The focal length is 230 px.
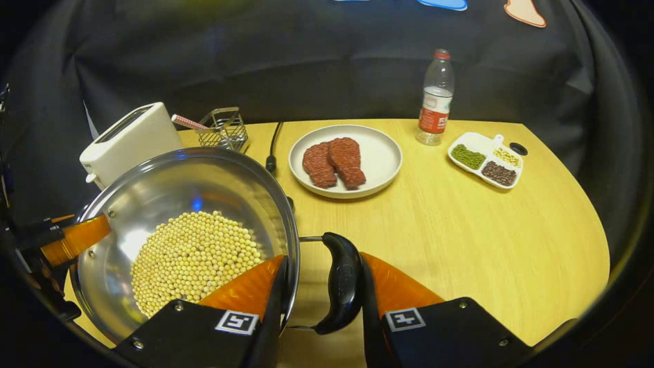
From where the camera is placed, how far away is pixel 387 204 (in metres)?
0.337

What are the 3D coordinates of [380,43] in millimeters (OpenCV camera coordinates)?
(128, -358, 400)

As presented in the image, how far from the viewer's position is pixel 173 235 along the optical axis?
204 millimetres

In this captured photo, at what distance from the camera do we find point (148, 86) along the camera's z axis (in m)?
0.449

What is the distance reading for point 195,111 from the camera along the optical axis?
53.7 centimetres

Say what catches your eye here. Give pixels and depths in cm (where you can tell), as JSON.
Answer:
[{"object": "divided bean tray", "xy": [485, 160], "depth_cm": 35.8}, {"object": "water bottle", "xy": [434, 98]}, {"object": "wooden table", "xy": [481, 244], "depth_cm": 25.4}]

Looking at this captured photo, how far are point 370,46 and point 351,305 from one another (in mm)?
531

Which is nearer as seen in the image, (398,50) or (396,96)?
(398,50)

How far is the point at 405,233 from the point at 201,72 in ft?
2.050

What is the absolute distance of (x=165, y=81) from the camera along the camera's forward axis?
0.457m

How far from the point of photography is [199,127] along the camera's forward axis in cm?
35.7

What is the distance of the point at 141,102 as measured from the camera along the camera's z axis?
1.554 ft

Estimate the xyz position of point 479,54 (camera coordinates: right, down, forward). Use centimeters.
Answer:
(39.7, -35.7, 37.0)

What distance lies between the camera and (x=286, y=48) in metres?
0.418

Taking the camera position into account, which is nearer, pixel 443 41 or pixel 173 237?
pixel 173 237

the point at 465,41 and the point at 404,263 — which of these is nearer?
the point at 404,263

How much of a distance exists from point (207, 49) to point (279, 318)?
0.619 meters

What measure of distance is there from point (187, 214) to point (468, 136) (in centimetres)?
55.2
